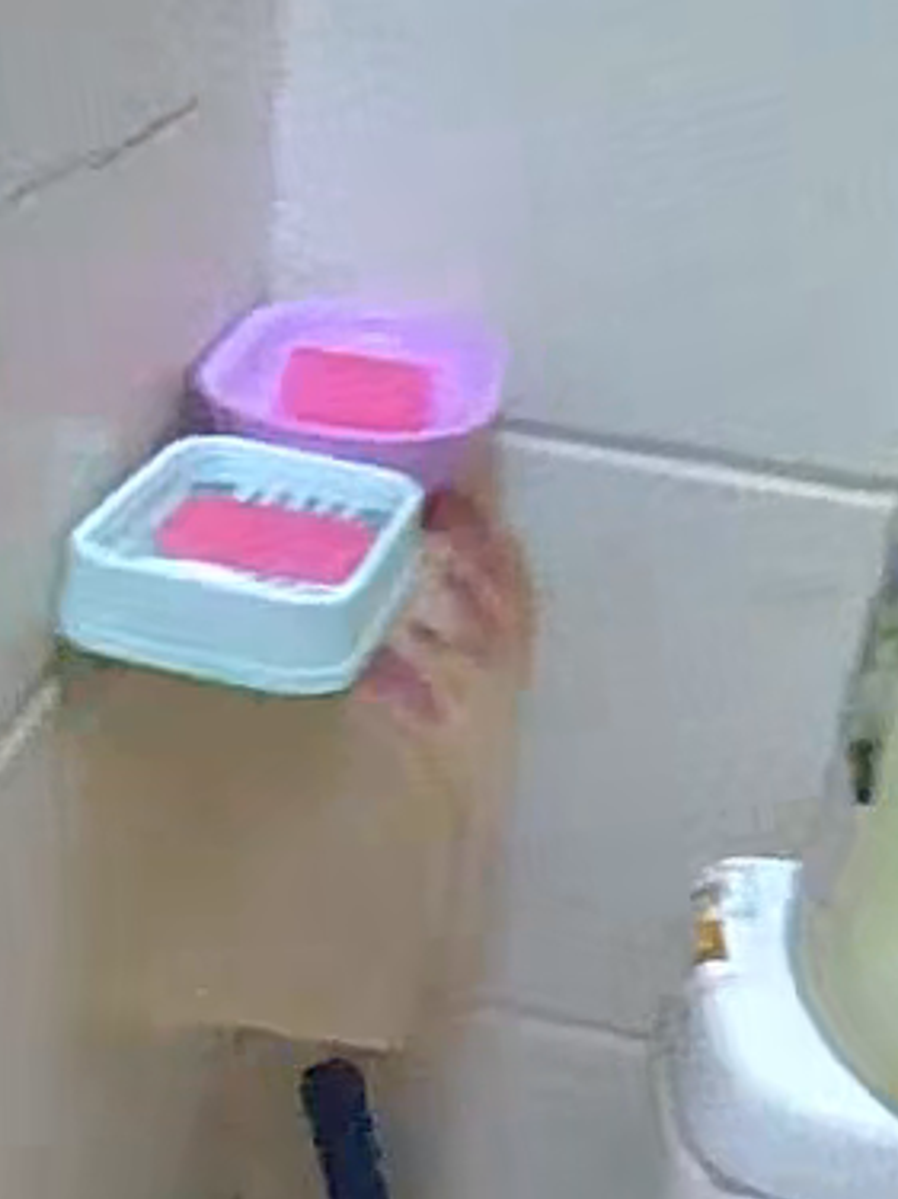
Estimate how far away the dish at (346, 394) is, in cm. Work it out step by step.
Edge pixels: (207, 348), (496, 423)
True size ≈ 10.9 cm
Size in pixels = √((496 − 207)² + (423 − 348)²) = 299 px
Focal length ≈ 1800 px
Distance from the camera = focal length × true size / size in pixels = 1800 × 10.9 / 299 = 65.6 cm
